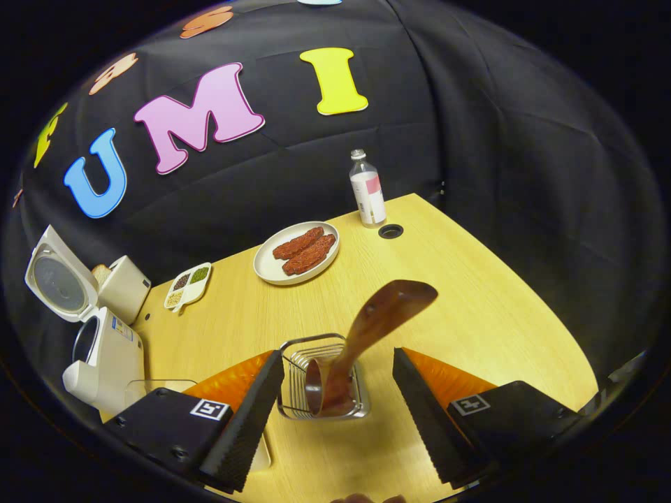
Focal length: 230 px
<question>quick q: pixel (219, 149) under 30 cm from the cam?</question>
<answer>no</answer>
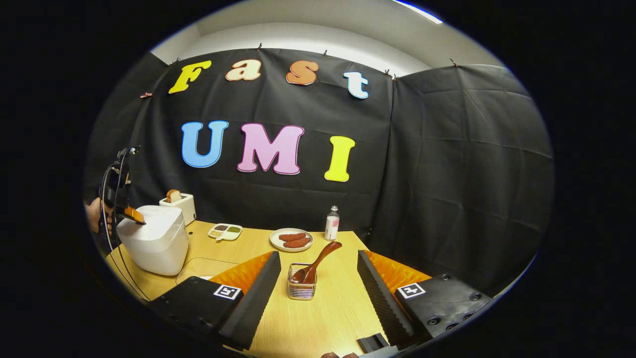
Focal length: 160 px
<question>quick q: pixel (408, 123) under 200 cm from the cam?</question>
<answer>yes</answer>
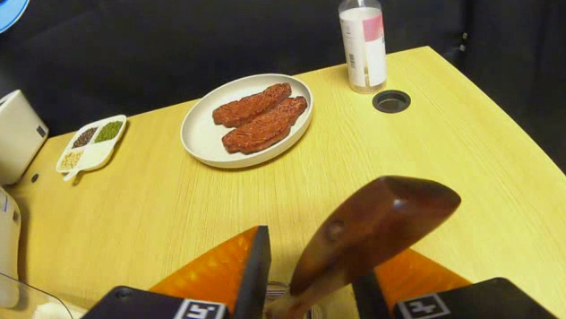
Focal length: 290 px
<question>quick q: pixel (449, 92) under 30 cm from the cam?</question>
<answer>no</answer>
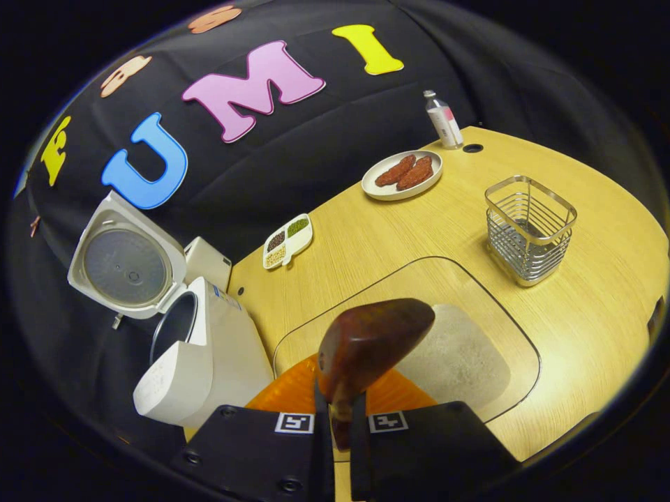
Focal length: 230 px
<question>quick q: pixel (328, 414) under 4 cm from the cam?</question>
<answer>no</answer>
